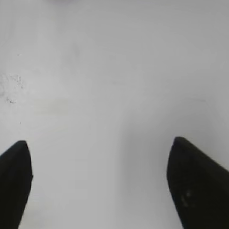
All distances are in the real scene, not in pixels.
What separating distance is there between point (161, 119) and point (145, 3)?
0.157m

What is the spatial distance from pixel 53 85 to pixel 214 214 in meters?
0.295

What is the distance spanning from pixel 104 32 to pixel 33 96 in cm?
12.8

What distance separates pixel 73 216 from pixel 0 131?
147 millimetres

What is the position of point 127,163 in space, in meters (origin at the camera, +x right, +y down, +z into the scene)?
(0.017, 0.066, 0.354)

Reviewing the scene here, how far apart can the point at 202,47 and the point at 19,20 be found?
24.7 cm

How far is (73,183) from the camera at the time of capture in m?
0.349

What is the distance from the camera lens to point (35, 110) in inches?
13.59

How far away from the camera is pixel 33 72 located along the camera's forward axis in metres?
0.345

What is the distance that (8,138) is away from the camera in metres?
0.343

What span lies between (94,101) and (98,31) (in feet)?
0.306

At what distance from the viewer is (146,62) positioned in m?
0.355

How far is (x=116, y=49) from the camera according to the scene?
352 millimetres

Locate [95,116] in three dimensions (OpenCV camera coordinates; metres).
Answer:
(-0.026, 0.003, 0.351)

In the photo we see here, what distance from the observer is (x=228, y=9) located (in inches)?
14.25

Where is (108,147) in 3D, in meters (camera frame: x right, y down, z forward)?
(-0.008, 0.044, 0.352)

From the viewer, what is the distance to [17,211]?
4.07 inches

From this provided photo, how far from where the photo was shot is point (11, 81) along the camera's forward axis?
0.343m
